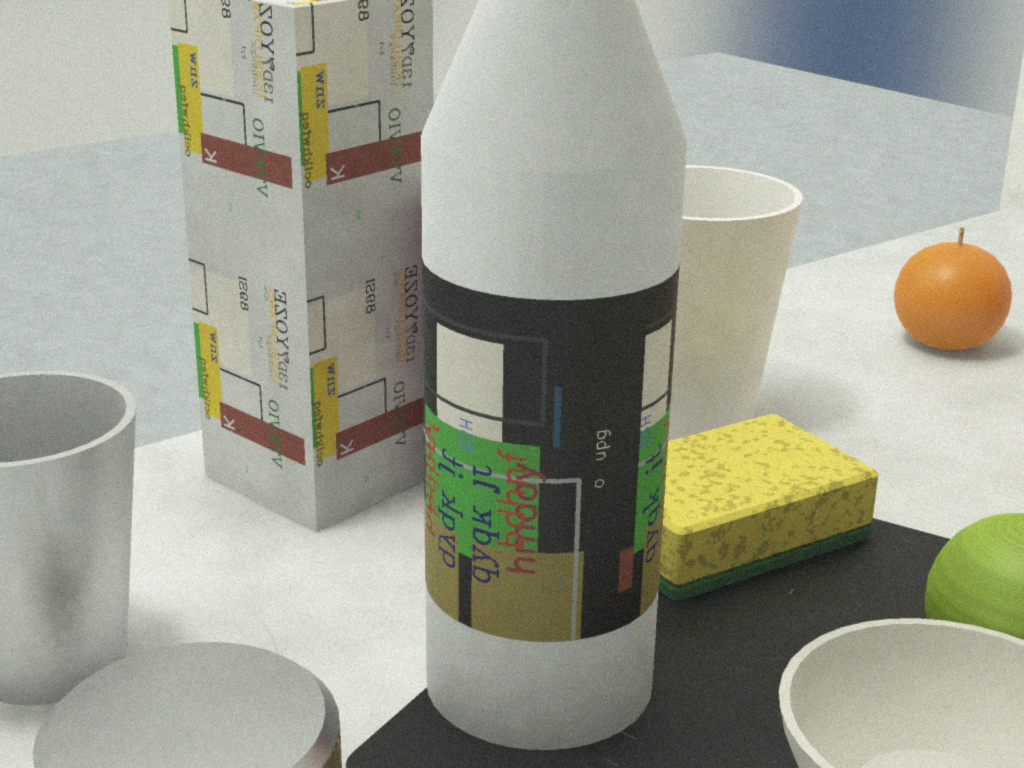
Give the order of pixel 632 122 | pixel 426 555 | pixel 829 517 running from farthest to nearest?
pixel 829 517 → pixel 426 555 → pixel 632 122

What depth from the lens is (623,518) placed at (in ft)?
1.410

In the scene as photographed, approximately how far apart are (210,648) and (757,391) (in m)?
0.314

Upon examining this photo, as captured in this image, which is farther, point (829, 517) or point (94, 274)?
point (94, 274)

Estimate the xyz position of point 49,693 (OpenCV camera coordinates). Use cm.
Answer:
(-15.0, 10.1, 47.0)

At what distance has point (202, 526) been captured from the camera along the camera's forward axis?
582 mm

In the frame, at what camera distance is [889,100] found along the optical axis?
5712 millimetres

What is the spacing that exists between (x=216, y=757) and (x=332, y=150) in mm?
230

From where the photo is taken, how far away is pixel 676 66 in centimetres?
627.6

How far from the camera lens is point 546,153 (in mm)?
380

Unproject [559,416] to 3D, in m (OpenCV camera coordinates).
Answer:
(0.013, 0.009, 0.408)

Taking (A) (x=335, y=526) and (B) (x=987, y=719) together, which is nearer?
(B) (x=987, y=719)

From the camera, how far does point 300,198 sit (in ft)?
1.719

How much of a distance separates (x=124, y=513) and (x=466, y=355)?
135 millimetres

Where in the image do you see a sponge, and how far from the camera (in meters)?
(757,503), 0.542 meters

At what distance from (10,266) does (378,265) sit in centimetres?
340.2

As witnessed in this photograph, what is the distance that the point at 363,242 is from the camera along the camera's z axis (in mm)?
553

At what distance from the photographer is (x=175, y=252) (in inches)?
151.42
